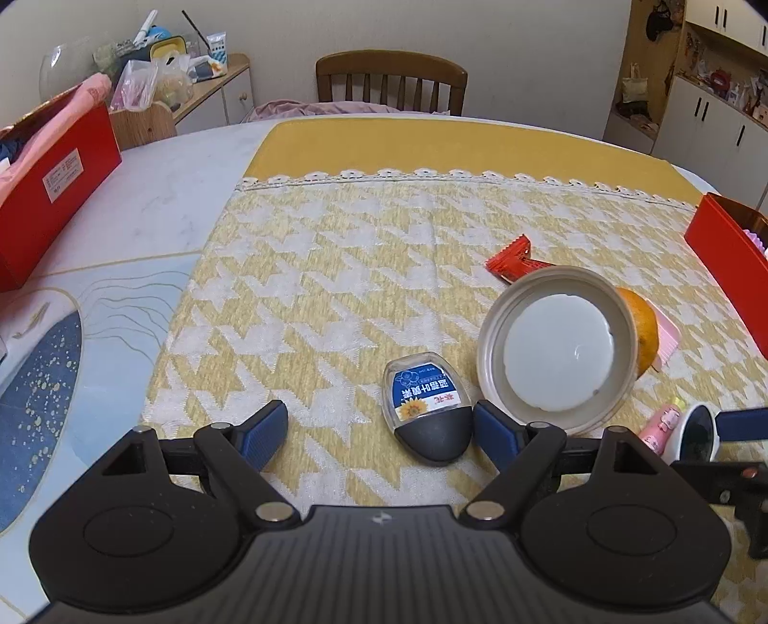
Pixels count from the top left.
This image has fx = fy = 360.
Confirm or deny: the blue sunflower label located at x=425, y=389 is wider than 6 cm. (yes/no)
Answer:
no
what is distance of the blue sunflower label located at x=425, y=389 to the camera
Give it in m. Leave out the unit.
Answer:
0.159
